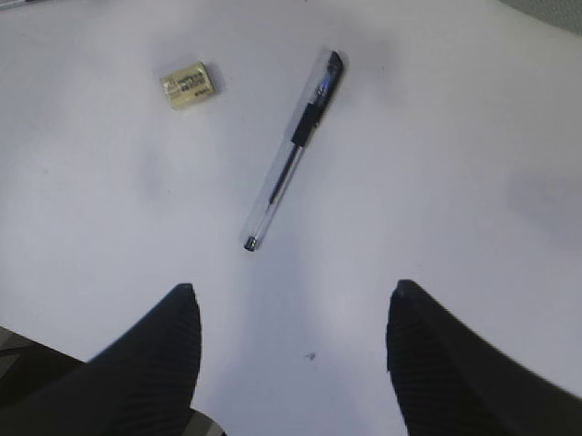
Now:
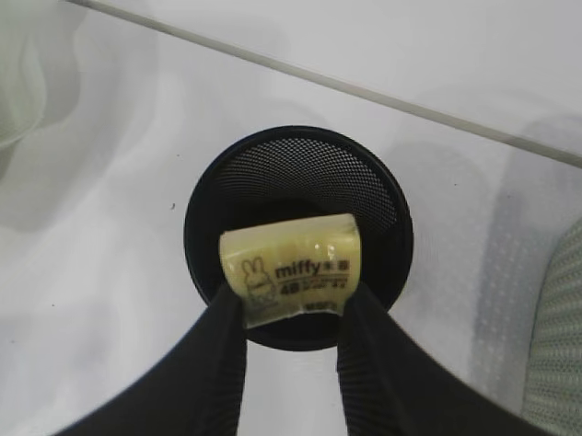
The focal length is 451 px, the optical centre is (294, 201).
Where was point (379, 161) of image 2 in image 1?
out of view
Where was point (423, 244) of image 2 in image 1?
out of view
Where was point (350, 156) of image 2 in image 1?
out of view
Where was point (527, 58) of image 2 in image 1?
out of view
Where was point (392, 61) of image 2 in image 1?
out of view
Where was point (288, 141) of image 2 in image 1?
out of view
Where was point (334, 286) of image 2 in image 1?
moved
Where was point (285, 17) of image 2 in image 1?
out of view
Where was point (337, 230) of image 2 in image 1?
moved
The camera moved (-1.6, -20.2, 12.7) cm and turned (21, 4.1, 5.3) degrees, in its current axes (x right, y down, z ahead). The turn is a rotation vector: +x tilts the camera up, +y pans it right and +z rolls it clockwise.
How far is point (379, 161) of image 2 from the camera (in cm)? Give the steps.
Match in image 1: out of view, so can't triangulate
Depth by eye ≈ 16.9 cm
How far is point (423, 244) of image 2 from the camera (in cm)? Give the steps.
Match in image 1: out of view, so can't triangulate
Depth by eye ≈ 26.7 cm
